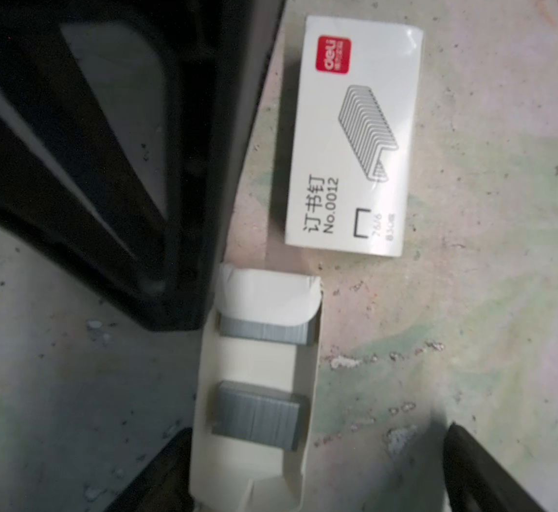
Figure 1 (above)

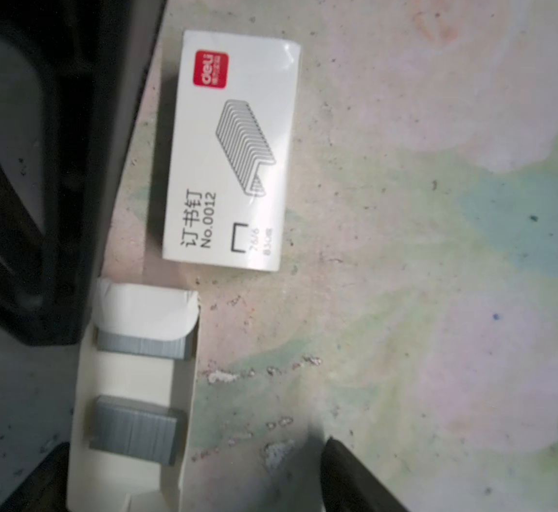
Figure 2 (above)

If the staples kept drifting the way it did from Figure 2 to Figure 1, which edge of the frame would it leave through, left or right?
Right

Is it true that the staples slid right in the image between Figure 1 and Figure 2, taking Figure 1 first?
No

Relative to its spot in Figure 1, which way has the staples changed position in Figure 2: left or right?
Left

